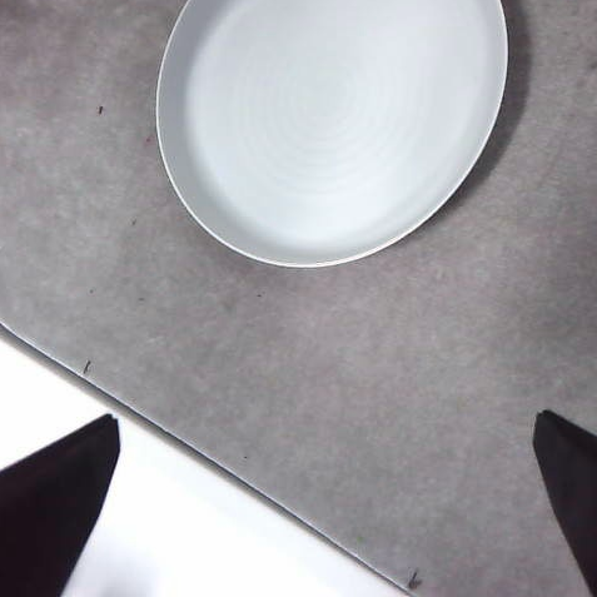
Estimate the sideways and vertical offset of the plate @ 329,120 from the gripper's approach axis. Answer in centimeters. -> The gripper should go 0.1cm right and 5.0cm up.
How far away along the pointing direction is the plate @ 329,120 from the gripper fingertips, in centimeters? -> Around 20.2cm to go.
